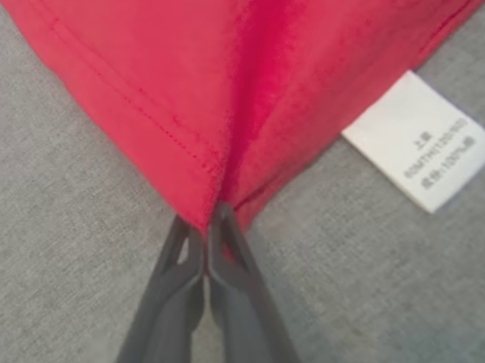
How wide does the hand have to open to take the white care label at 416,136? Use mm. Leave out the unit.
32
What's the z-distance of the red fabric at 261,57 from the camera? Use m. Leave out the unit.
0.116
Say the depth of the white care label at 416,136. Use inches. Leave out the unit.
4.1
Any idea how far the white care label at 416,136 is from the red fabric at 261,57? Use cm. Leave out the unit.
4.9
